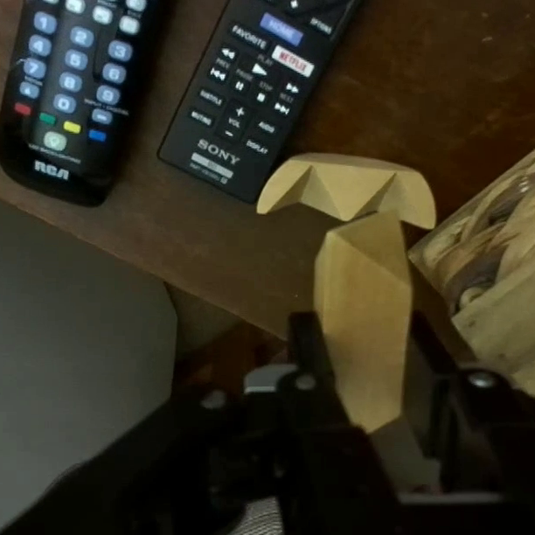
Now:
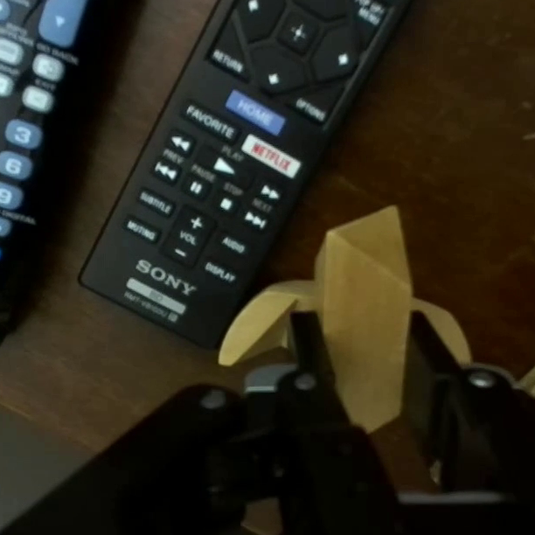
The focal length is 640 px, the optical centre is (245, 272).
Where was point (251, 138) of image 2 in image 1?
[278, 48]
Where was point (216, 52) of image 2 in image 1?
out of view
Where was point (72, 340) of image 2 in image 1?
[151, 200]
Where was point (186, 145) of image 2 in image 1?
[232, 55]
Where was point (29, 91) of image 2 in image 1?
[123, 19]
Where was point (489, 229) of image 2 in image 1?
[455, 111]
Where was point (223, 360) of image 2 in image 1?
[259, 210]
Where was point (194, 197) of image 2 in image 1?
[238, 92]
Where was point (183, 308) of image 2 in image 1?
[231, 173]
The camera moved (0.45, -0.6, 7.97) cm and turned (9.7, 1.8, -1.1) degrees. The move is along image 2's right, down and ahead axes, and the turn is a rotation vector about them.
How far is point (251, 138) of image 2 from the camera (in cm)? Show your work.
Same point in image 1: (278, 48)
Lens distortion: small
With the camera's turn undone = (278, 48) rotated by (-9.7, -1.8, 1.1) degrees = (260, 165)
Parallax in y = 165 - 138 = 27 px
Pixels from centre = 165 - 272 = -107 px
Depth = (focal length * move down - pixels from centre * move ahead) / parallax = (640 * (-0.6) - (-107) * 7.97) / 27 = (-384 - (-852.79)) / 27 = 468.79 / 27 = 17.4 cm
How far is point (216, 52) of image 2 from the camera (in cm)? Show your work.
Same point in image 1: out of view, so can't triangulate
Depth ≈ 16.8 cm
